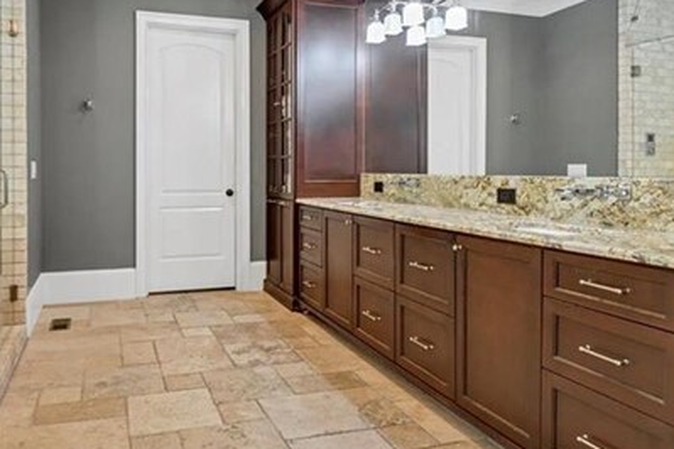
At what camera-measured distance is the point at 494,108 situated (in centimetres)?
309

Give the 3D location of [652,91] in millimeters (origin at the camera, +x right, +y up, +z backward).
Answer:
(1233, 538, -2238)

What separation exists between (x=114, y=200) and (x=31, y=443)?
2.46 metres

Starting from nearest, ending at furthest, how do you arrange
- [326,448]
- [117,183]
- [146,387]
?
[326,448], [146,387], [117,183]

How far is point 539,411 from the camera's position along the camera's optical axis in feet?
6.66

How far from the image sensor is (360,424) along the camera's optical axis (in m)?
2.39

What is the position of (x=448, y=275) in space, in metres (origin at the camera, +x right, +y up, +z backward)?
(0.48, -0.22, -2.46)

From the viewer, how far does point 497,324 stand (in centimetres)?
220

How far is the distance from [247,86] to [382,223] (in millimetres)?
2227

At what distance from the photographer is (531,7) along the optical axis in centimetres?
278

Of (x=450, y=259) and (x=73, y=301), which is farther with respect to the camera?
(x=73, y=301)

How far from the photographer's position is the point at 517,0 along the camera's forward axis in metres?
2.86

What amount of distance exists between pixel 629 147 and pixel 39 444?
2.71 meters

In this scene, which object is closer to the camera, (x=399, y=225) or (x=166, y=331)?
(x=399, y=225)

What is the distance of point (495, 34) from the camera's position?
3055 millimetres

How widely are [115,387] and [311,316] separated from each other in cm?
167

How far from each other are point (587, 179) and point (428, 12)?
1683mm

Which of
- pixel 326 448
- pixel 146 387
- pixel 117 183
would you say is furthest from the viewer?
pixel 117 183

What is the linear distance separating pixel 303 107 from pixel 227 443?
2.61 metres

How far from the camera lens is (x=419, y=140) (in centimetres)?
372

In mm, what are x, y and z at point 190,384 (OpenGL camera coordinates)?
(-772, -825, -2693)

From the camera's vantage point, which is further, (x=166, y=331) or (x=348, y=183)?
(x=348, y=183)

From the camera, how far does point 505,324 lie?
7.09 ft
